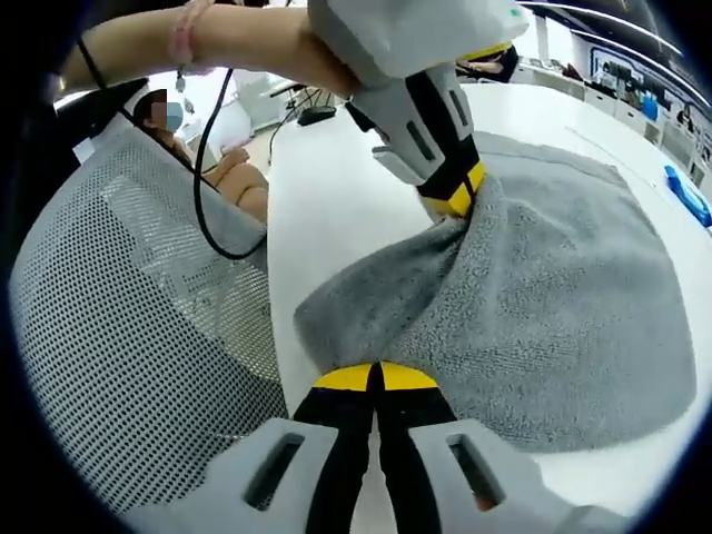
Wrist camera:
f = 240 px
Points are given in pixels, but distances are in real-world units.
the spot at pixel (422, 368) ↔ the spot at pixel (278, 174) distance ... 331 mm
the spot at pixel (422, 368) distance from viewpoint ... 110 mm
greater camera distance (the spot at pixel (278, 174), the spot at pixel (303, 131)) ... The spot at pixel (303, 131)
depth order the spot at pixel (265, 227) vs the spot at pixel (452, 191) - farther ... The spot at pixel (265, 227)
